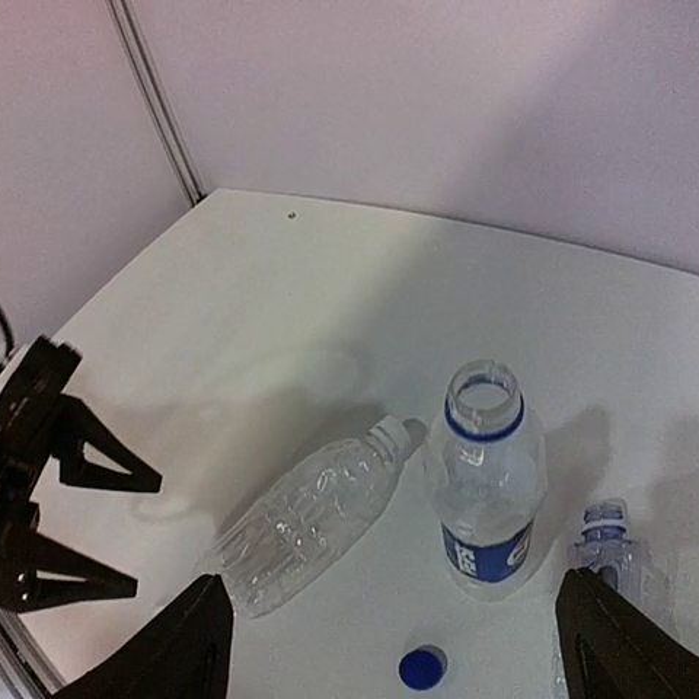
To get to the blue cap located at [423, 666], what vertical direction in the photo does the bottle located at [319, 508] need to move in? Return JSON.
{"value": "down"}
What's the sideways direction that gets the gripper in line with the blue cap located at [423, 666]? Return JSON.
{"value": "right"}
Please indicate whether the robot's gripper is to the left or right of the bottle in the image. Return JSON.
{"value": "right"}
